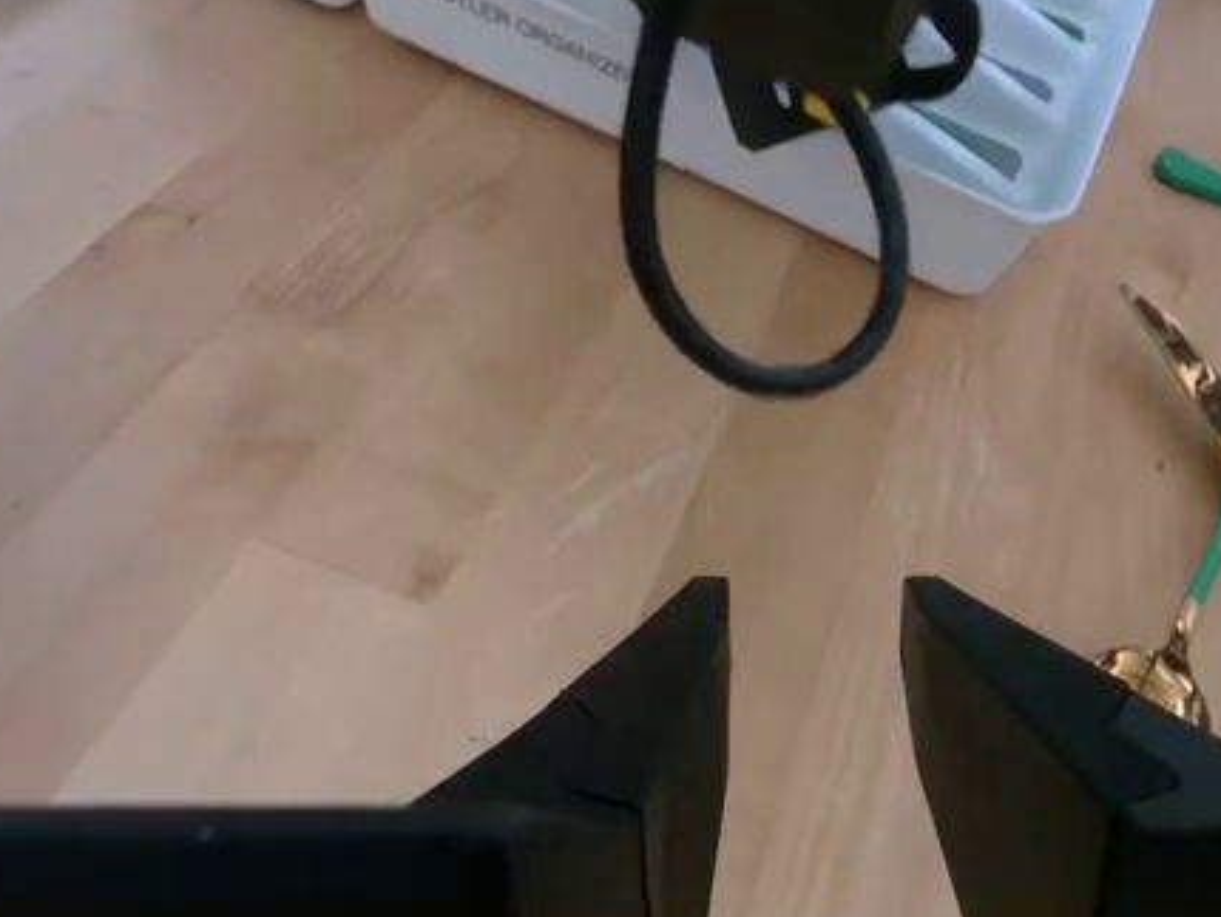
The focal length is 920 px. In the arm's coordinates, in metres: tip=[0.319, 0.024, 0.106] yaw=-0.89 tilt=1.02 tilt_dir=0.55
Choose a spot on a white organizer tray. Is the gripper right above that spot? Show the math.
White organizer tray: pixel (450, 4)
Where the gripper would land: (682, 870)
Error right in the image ≈ -0.097 m
Error up in the image ≈ 0.270 m
Image right, in the arm's axes = (cos(yaw), sin(yaw)) = (cos(-0.89), sin(-0.89)) = (0.629, -0.777)
Image up, in the arm's axes = (-sin(yaw), cos(yaw)) = (0.777, 0.629)
Move = error right × image right + error up × image up = -0.097 × (0.629, -0.777) + 0.270 × (0.777, 0.629) = (0.149, 0.245) m
New position = tip + move = (0.319, 0.024) + (0.149, 0.245) = (0.468, 0.269) m
Length of the move = √(0.149² + 0.245²) = 0.287 m
Lined up (within 0.02 m)? 0.287 ≥ 0.02, so no
